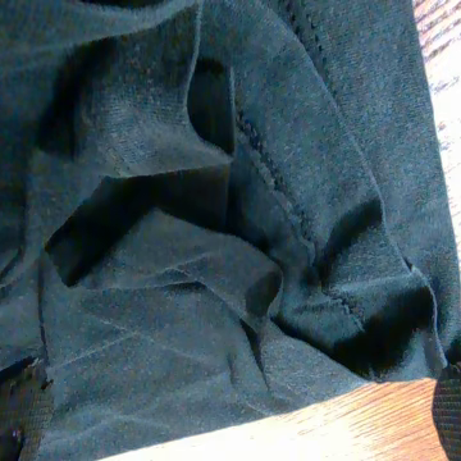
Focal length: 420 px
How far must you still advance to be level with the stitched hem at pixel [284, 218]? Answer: About 3.0 cm, forward only.
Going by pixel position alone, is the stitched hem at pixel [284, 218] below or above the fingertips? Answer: The stitched hem at pixel [284, 218] appears above the fingertips in the photo.
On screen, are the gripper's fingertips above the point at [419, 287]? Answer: No.
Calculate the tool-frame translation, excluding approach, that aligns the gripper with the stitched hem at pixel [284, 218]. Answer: In gripper coordinates, pointing the fingers straight at the stitched hem at pixel [284, 218] calls for a shift of 1.1 cm to the right and 2.8 cm up.
